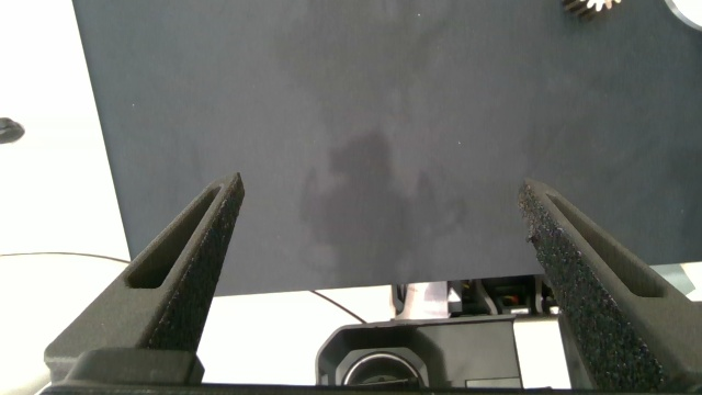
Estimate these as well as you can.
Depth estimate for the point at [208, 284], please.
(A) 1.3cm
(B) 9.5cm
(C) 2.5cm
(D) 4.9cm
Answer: (B)
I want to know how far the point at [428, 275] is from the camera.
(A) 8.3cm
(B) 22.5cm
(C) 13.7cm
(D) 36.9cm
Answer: (D)
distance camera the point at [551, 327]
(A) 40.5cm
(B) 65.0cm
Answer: (A)
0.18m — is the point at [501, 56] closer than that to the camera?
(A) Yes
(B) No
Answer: (B)
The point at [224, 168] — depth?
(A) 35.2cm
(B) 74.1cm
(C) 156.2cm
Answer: (A)
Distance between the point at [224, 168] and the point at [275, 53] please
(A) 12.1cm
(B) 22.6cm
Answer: (A)
